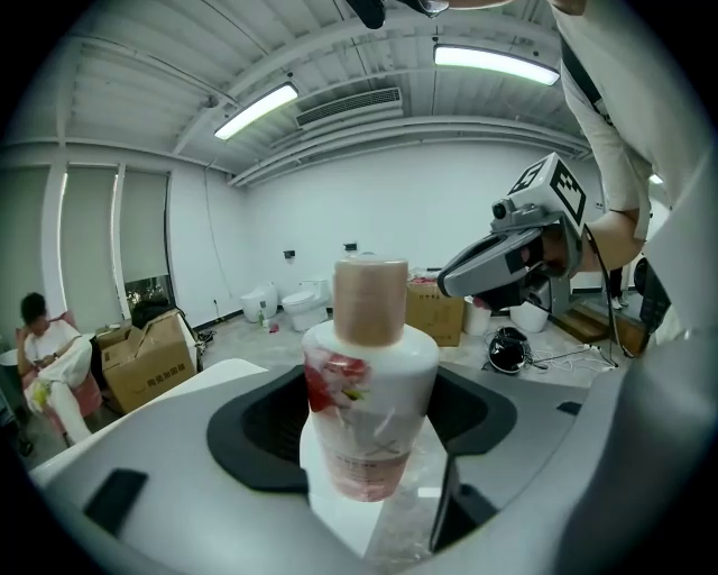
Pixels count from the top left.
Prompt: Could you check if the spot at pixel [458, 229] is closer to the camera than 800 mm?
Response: no

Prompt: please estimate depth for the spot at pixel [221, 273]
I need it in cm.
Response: approx. 243.3 cm

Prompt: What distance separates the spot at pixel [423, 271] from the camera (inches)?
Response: approx. 80.7 in

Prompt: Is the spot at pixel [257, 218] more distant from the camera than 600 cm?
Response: no

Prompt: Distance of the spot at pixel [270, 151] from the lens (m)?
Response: approx. 2.115 m

